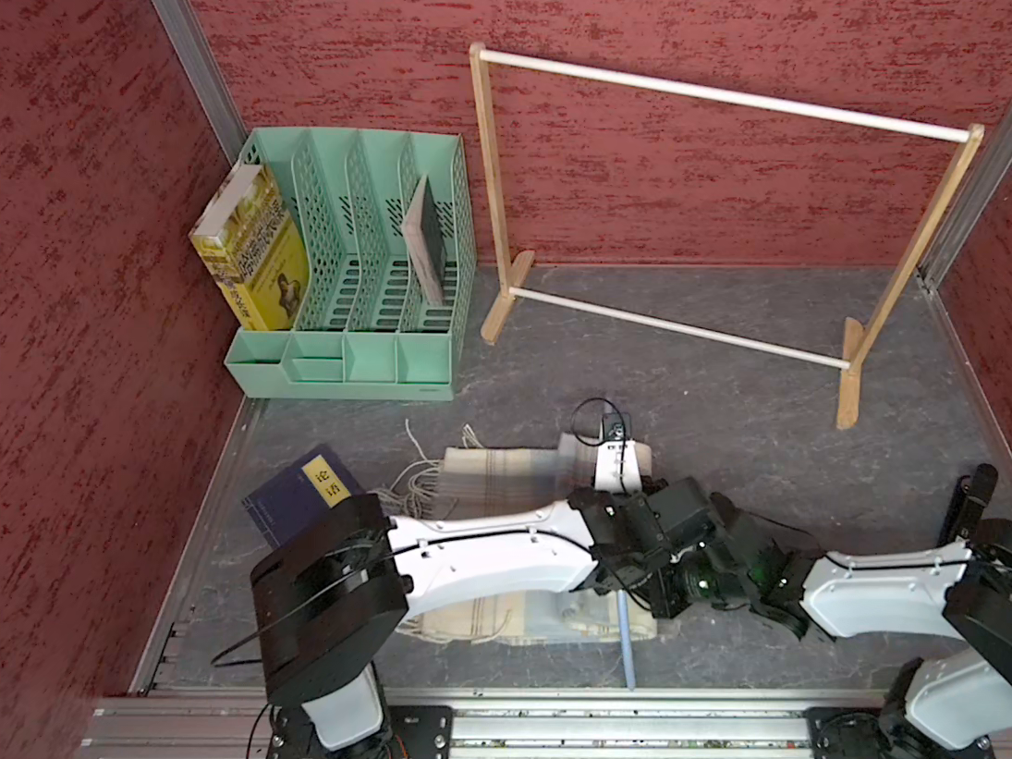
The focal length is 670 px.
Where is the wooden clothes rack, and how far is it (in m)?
(514, 266), 1.225 m
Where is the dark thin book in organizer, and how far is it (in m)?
(421, 230), 1.031 m
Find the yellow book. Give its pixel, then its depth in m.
(248, 238), 0.957 m
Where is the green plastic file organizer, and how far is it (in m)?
(356, 336), 1.046 m
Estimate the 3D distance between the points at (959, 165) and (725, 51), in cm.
36.0
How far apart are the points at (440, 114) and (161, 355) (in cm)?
51.8
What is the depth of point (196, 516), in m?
0.975
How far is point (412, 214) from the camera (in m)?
1.042
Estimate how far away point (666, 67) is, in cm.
97.0
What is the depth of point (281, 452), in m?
0.992
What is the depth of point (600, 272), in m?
1.235
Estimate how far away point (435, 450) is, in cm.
98.7
